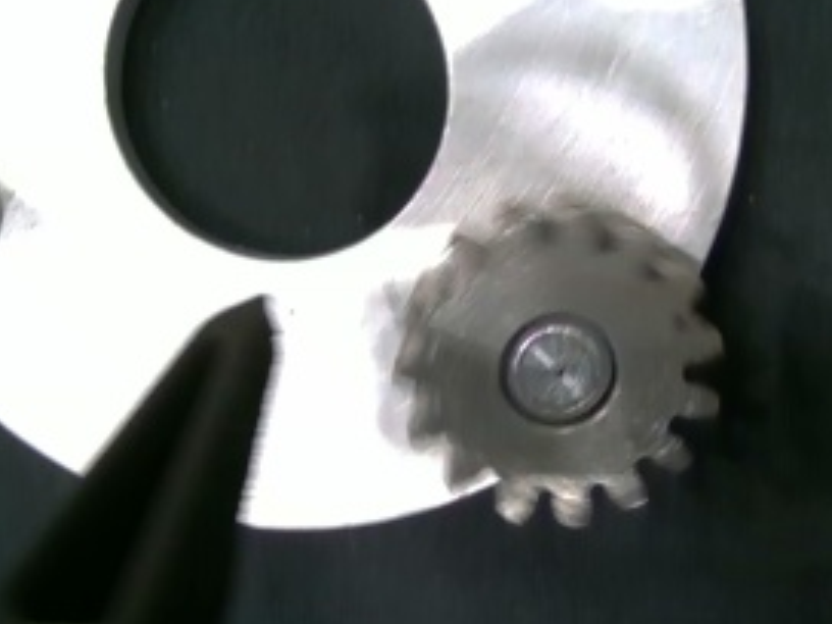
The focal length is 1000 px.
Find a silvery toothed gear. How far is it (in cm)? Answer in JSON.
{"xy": [555, 331], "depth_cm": 12.3}
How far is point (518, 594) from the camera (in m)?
0.172
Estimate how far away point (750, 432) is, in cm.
16.5
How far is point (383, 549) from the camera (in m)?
0.170
